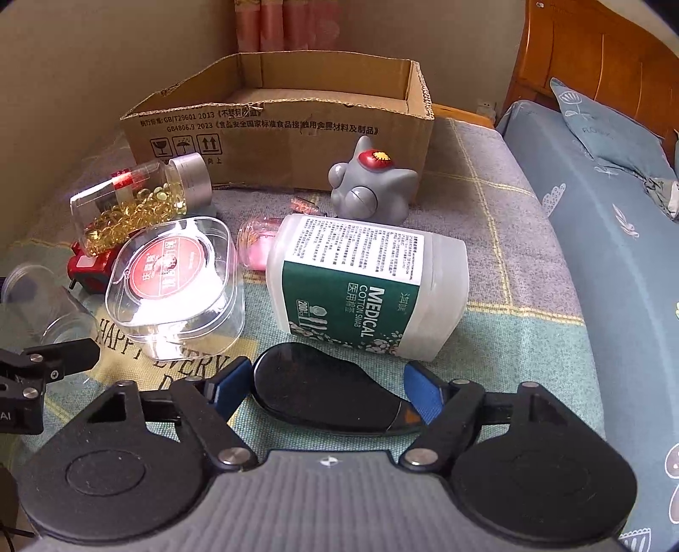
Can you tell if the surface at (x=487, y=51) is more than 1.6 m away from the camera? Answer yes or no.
no
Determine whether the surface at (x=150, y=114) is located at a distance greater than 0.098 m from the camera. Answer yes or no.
yes
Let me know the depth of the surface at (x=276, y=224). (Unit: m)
0.184
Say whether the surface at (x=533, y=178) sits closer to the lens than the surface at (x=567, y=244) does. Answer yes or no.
no
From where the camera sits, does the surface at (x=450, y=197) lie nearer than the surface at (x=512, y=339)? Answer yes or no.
no
